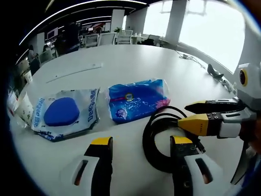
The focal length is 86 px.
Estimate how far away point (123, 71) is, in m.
0.300
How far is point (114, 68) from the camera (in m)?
0.307
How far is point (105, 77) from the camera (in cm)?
25.7
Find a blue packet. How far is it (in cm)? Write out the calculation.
Location: (138, 100)
Edge pixels: (135, 82), (141, 118)
Size in the image = √((141 − 135)² + (118 − 82)²) = 36 px
Actual size ≈ 7.8 cm
Depth = focal length × actual size / size in the image = 86 × 7.8 / 36 = 18.6 cm
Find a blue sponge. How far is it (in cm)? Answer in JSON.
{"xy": [65, 112], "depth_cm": 13.3}
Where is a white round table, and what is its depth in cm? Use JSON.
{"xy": [134, 61], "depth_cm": 38.5}
